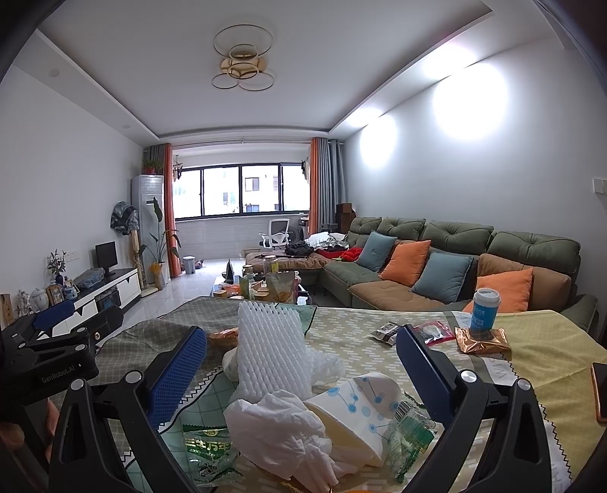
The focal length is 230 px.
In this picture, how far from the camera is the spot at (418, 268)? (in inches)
I'd estimate 63.9 in.
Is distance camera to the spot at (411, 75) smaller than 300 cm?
yes
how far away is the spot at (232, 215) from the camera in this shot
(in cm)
Approximately 480.1 cm.
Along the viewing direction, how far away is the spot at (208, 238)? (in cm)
469.5 cm from the camera.
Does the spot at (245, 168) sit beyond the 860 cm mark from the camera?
no
